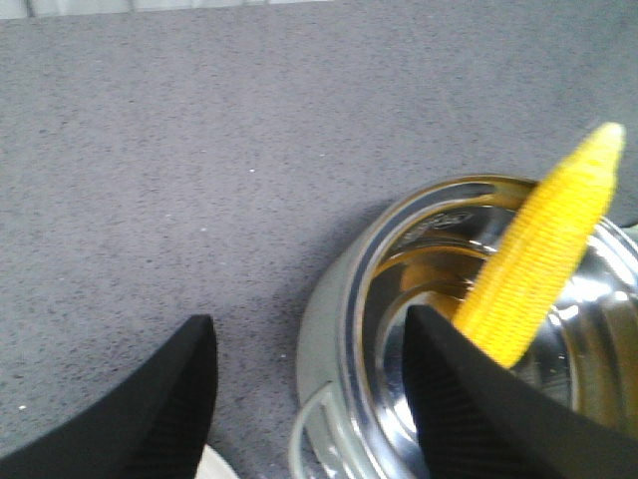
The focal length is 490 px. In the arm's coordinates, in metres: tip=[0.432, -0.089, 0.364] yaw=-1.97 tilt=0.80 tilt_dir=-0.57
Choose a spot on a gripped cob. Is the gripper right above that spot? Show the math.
Gripped cob: pixel (525, 274)
Where the gripper would land: (231, 404)
Error right in the image ~ 0.153 m
Error up in the image ~ 0.064 m
Image right, in the arm's axes = (cos(yaw), sin(yaw)) = (cos(-1.97), sin(-1.97)) = (-0.389, -0.921)
Image up, in the arm's axes = (-sin(yaw), cos(yaw)) = (0.921, -0.389)
Move = error right * image right + error up * image up = 0.153 * (-0.389, -0.921) + 0.064 * (0.921, -0.389) = (-0.001, -0.166) m
Target = tip + move = (0.432, -0.089) + (-0.001, -0.166) = (0.431, -0.255) m
Distance to move = sqrt((-0.001)**2 + (-0.166)**2) = 0.166 m
Lined up (within 0.02 m)? 0.166 >= 0.02, so no
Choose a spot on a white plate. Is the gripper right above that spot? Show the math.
White plate: pixel (213, 459)
Where the gripper would land: (231, 404)
Error right in the image ~ -0.010 m
Error up in the image ~ -0.037 m
Image right, in the arm's axes = (cos(yaw), sin(yaw)) = (cos(-1.97), sin(-1.97)) = (-0.389, -0.921)
Image up, in the arm's axes = (-sin(yaw), cos(yaw)) = (0.921, -0.389)
Move = error right * image right + error up * image up = -0.010 * (-0.389, -0.921) + (-0.037) * (0.921, -0.389) = (-0.030, 0.024) m
Target = tip + move = (0.432, -0.089) + (-0.030, 0.024) = (0.402, -0.065) m
Distance to move = sqrt((-0.030)**2 + 0.024**2) = 0.038 m
Lined up (within 0.02 m)? 0.038 >= 0.02, so no
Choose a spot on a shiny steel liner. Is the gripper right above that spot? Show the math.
Shiny steel liner: pixel (422, 253)
Where the gripper would land: (231, 404)
Error right in the image ~ 0.139 m
Error up in the image ~ 0.110 m
Image right, in the arm's axes = (cos(yaw), sin(yaw)) = (cos(-1.97), sin(-1.97)) = (-0.389, -0.921)
Image up, in the arm's axes = (-sin(yaw), cos(yaw)) = (0.921, -0.389)
Move = error right * image right + error up * image up = 0.139 * (-0.389, -0.921) + 0.110 * (0.921, -0.389) = (0.047, -0.171) m
Target = tip + move = (0.432, -0.089) + (0.047, -0.171) = (0.479, -0.260) m
Distance to move = sqrt(0.047**2 + (-0.171)**2) = 0.177 m
Lined up (within 0.02 m)? 0.177 >= 0.02, so no
